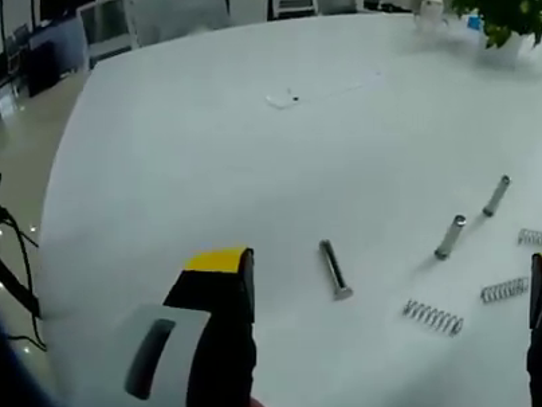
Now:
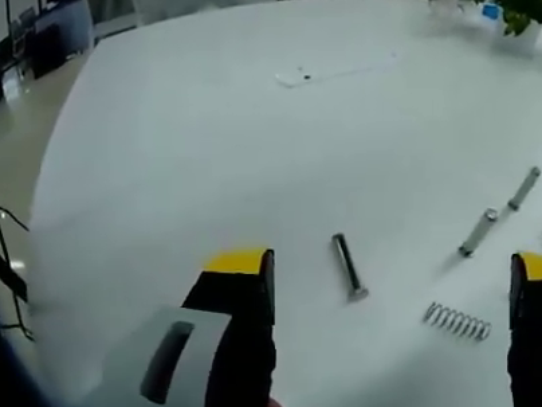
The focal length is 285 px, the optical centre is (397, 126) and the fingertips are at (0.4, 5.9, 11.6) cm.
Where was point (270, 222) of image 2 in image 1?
[261, 231]
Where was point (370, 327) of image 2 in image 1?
[354, 324]
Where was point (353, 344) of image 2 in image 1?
[338, 341]
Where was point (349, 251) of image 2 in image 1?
[335, 256]
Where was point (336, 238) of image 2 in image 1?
[322, 244]
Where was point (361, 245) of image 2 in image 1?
[346, 250]
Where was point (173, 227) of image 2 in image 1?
[172, 238]
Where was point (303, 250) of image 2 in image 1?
[292, 256]
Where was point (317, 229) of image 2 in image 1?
[304, 236]
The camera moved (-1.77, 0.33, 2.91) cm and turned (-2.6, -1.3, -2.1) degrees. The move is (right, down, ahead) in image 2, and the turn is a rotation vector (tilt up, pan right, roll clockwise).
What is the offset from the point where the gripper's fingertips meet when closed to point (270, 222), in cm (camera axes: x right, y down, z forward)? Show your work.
Same point in image 1: (261, 231)
Lens distortion: too large to triangulate
Depth: about 22.9 cm
Right of the camera: about -11.5 cm
Down from the camera: about 8.6 cm
Offset = (right, down, depth) - fingertips = (-11.5, 8.6, 22.9) - (0.4, 5.9, 11.6) = (-11.9, 2.7, 11.3) cm
Between the fingers? no
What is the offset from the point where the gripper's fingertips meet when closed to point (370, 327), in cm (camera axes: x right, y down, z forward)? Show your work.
Same point in image 1: (354, 324)
Lens distortion: large, but it has little effect on this depth
With the camera's turn undone = (354, 324) rotated by (2.6, 1.3, 2.1) degrees = (355, 303)
Shift in y = 303 - 327 = -24 px
Pixels from centre = 303 - 126 = 177 px
Depth = (focal length * move down - pixels from centre * move ahead) / shift = (285 * 0.33 - 177 * 2.91) / (-24) = (94.05 - 515.07) / (-24) = -421.02 / (-24) = 17.5 cm
Right of the camera: about -2.0 cm
Down from the camera: about 15.1 cm
Offset = (right, down, depth) - fingertips = (-2.0, 15.1, 17.5) - (0.4, 5.9, 11.6) = (-2.4, 9.2, 5.9) cm
Between the fingers? no
